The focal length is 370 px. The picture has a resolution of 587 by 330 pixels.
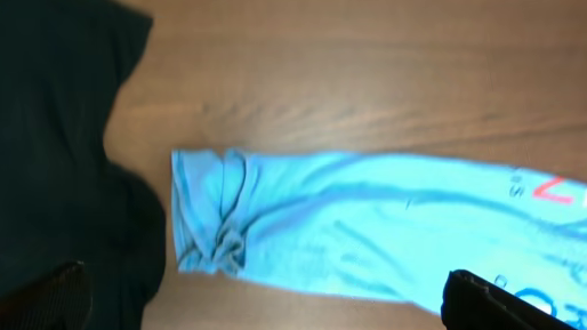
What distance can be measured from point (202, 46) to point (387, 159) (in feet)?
0.882

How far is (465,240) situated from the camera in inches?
18.72

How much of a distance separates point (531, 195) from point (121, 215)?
49.4 cm

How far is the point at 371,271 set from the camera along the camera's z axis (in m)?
0.452

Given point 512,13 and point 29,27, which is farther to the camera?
point 512,13

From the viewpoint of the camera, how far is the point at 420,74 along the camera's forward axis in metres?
0.483

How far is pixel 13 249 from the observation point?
393 mm

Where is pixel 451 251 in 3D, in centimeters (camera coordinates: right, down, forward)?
(19.3, 10.6, 47.2)

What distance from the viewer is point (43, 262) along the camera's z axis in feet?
1.290

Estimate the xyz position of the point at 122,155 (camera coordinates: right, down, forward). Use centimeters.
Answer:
(-20.4, -1.1, 43.0)

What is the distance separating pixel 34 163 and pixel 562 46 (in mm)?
683

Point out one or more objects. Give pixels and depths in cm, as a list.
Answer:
- black garment (40, 151): 40.5 cm

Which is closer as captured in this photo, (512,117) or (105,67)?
(105,67)

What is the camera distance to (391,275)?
0.453 meters

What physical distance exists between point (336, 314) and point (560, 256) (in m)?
0.280

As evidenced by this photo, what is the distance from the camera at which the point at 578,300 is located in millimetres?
479

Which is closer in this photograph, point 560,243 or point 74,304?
point 74,304

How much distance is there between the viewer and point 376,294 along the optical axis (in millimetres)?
449
